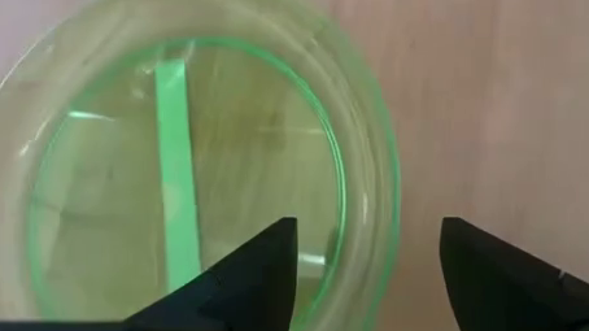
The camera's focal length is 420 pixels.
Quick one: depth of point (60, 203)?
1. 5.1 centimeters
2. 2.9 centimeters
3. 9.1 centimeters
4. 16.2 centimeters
4. 16.2 centimeters
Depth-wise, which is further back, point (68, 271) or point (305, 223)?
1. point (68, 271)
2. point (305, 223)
1. point (68, 271)
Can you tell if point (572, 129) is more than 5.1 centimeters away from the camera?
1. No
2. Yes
2. Yes
